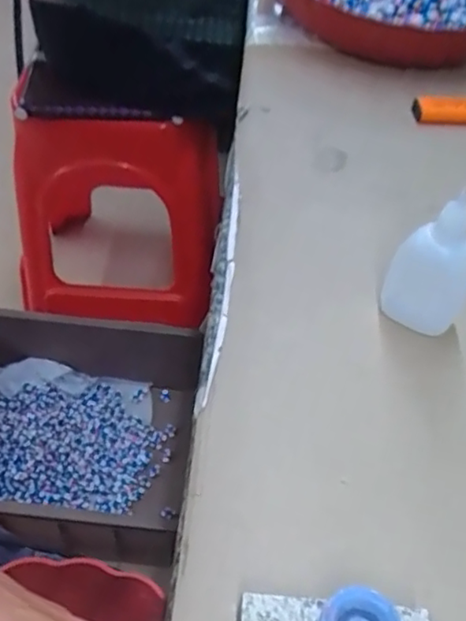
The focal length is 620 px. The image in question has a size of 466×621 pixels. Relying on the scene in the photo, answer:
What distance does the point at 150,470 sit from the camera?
1.041 meters

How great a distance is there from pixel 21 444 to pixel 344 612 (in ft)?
2.899

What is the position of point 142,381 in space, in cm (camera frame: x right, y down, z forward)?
(-16.8, 13.1, 114.0)

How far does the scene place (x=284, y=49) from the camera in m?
0.563

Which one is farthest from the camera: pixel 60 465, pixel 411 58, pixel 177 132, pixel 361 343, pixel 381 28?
pixel 60 465

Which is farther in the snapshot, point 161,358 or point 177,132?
point 161,358

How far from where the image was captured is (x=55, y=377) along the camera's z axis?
1106 mm

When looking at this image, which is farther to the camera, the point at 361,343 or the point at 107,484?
the point at 107,484

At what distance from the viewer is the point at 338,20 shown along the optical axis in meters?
0.500

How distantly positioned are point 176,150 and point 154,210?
0.407m

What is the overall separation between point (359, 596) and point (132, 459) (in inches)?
33.65

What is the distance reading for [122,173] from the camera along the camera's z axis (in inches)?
51.22

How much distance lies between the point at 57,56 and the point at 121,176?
40.0cm

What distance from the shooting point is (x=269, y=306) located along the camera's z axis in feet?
1.252

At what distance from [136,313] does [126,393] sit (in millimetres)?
150

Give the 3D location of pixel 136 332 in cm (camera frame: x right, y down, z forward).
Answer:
(-17.0, 4.0, 108.3)

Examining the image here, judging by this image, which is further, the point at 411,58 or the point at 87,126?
the point at 87,126

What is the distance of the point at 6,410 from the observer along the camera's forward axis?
1063 millimetres

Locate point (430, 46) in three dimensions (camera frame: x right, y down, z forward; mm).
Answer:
(159, -213, 510)

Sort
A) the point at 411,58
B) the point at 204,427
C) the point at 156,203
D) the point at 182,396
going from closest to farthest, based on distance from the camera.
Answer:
the point at 204,427
the point at 411,58
the point at 182,396
the point at 156,203

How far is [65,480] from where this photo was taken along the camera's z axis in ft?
3.315

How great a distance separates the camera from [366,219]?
416 mm
